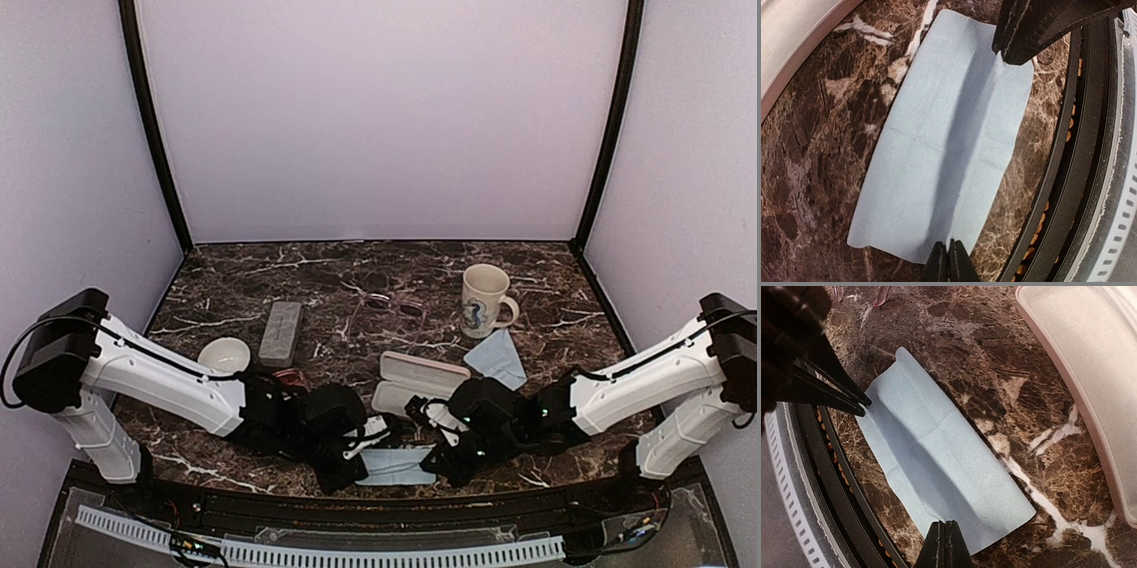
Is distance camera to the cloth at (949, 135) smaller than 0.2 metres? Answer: Yes.
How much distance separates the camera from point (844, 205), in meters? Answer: 0.092
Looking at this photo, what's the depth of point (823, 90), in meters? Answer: 0.093
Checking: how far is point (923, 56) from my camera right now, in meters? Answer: 0.097
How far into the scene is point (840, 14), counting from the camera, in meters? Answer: 0.089
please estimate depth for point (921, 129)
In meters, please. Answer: 0.098
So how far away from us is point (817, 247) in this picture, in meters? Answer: 0.087
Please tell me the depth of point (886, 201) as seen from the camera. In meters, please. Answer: 0.095
